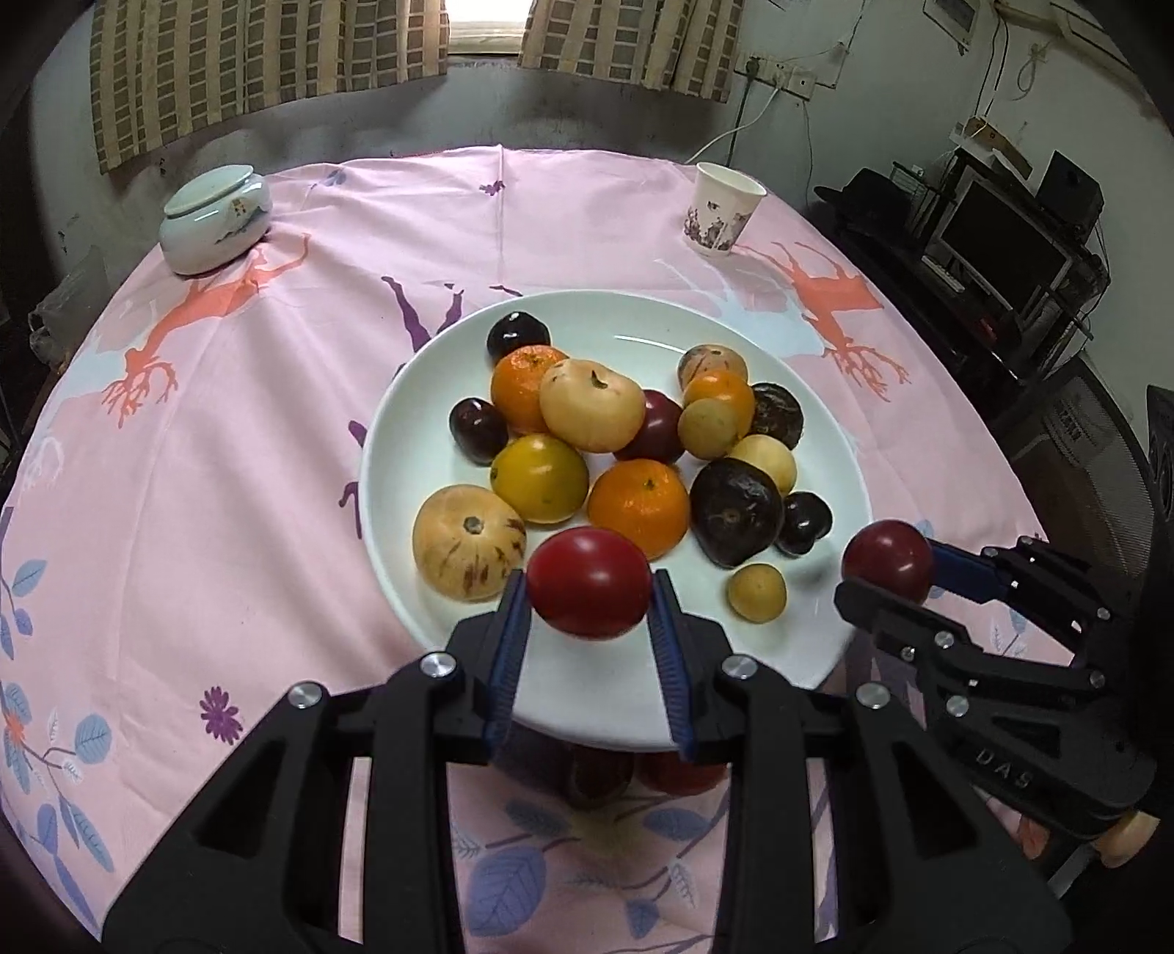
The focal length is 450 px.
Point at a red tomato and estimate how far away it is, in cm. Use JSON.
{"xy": [588, 582], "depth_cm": 10.4}
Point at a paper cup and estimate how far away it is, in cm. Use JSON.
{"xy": [723, 210], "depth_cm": 35.8}
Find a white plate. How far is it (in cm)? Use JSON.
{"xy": [822, 441], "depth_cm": 24.2}
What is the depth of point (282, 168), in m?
0.71
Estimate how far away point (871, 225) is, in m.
0.88
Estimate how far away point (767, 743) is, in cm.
5.7
